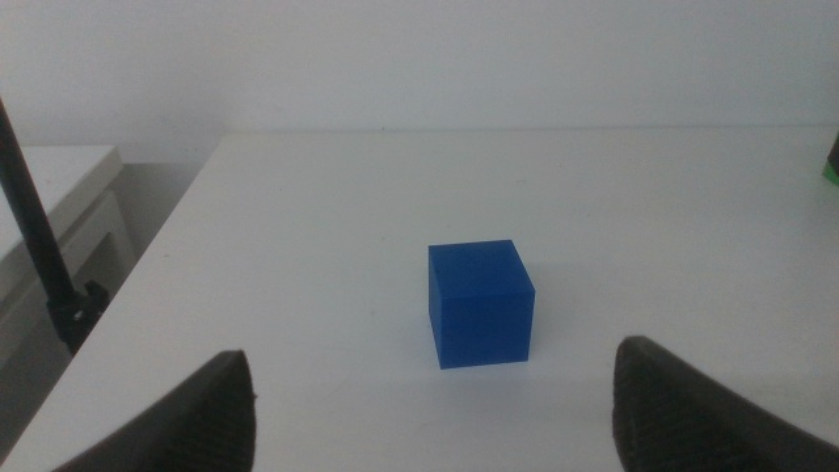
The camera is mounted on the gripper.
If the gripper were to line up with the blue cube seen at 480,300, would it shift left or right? right
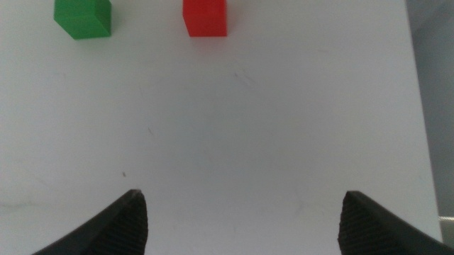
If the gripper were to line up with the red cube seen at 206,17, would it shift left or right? left
